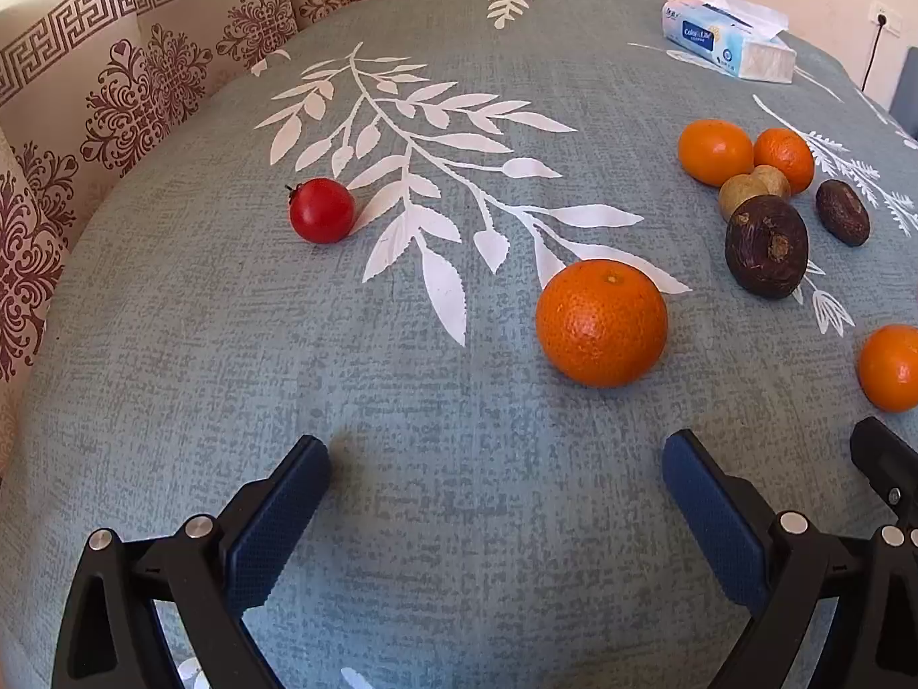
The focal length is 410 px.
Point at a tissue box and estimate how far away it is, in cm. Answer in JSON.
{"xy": [702, 28], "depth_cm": 28.8}
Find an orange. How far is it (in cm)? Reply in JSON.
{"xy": [601, 315], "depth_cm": 10.6}
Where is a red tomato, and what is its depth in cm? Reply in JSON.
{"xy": [319, 206], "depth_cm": 15.2}
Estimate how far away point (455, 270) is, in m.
0.15
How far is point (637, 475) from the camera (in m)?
0.11
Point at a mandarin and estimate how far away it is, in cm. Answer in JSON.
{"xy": [713, 148], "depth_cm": 16.3}
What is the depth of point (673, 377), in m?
0.12
